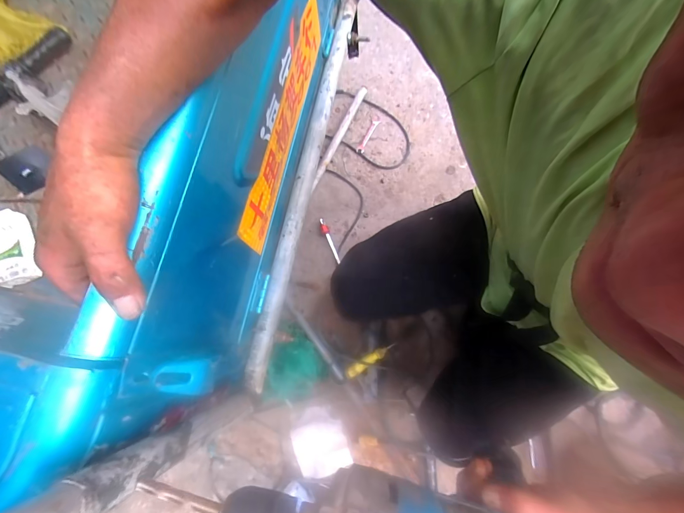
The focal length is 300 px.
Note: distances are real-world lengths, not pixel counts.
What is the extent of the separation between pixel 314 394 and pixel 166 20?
776 mm

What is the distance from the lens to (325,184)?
937mm

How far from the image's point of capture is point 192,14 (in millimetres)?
200

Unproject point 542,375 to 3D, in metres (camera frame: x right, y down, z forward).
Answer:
(0.408, 0.242, 0.613)

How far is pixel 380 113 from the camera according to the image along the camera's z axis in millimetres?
1000

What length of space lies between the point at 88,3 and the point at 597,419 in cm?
150.4

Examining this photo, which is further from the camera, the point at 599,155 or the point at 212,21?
the point at 212,21

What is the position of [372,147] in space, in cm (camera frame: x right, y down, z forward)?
(10.0, -35.0, 97.1)

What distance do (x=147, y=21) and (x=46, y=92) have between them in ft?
2.007

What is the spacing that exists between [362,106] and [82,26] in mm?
725

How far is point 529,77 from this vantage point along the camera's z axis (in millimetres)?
183

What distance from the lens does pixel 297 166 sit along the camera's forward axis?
0.519 metres

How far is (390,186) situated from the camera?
0.937m

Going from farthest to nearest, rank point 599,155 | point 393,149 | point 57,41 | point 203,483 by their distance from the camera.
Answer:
point 393,149 > point 203,483 > point 57,41 > point 599,155

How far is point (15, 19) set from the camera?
1.807ft

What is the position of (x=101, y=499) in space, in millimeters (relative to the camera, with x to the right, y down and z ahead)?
(-147, 149, 185)

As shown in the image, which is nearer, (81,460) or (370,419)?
(81,460)

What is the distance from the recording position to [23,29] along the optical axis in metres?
0.567

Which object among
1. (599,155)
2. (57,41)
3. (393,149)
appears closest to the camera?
(599,155)

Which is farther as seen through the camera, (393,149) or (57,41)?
(393,149)

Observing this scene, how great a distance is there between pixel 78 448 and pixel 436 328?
771mm

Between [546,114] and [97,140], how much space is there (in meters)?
0.288

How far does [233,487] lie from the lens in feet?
2.430
